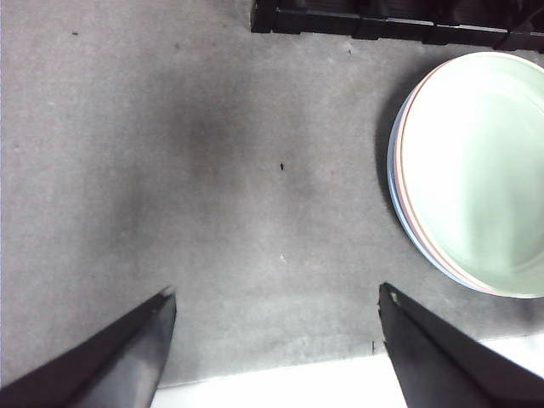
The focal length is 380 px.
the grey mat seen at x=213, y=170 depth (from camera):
29.3 centimetres
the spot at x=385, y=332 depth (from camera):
11.4 centimetres
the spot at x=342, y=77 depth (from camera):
33.2 centimetres
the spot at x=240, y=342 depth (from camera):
27.8 centimetres
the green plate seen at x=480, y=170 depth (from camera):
34.2 centimetres
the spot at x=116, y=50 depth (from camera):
29.0 centimetres
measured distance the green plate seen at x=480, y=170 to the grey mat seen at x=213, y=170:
23.3 centimetres
